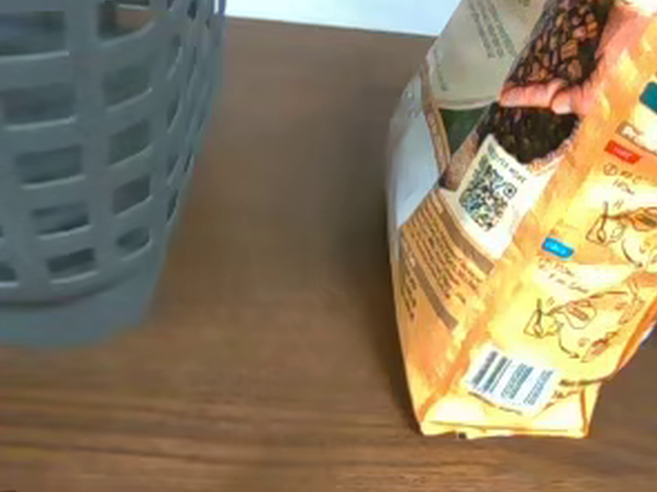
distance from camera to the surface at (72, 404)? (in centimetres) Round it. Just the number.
29
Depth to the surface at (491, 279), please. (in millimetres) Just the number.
246
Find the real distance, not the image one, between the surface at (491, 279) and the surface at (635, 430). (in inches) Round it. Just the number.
4
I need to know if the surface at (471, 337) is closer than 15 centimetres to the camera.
no
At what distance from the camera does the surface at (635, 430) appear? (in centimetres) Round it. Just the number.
29
